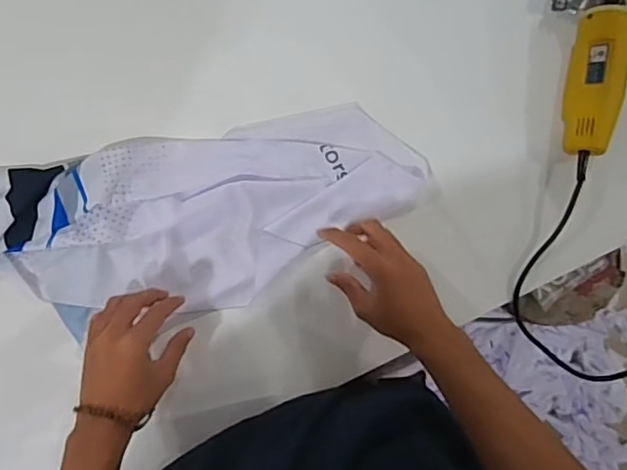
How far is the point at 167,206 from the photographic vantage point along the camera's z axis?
0.607 metres

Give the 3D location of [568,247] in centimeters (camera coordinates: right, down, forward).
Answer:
(30.0, 1.4, 67.9)

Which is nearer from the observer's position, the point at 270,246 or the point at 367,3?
the point at 270,246

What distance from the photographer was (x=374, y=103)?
679 mm

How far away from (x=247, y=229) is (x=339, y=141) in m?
0.151

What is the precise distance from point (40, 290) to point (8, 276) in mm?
37

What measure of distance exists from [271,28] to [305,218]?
0.254m

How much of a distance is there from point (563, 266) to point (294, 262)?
32.0cm

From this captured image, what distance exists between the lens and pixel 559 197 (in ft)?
2.213

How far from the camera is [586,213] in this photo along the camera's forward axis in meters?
0.681

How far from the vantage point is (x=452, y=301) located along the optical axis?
2.158 feet

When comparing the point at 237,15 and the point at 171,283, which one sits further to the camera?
the point at 237,15

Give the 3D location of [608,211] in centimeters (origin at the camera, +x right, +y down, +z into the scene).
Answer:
(35.1, -3.0, 68.7)

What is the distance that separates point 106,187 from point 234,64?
226mm

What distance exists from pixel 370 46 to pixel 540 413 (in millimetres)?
1101

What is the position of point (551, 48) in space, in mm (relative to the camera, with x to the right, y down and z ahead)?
(293, -232, 700)

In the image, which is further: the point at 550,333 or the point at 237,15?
the point at 550,333

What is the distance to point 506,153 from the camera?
67.7 cm

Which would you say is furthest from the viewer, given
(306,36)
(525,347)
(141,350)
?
(525,347)

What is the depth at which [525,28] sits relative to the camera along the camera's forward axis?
0.692 meters

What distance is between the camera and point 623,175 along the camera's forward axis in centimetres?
68.7

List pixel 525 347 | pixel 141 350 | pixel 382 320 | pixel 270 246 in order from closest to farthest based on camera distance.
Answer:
pixel 141 350 → pixel 382 320 → pixel 270 246 → pixel 525 347

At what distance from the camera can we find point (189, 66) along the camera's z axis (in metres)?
0.682
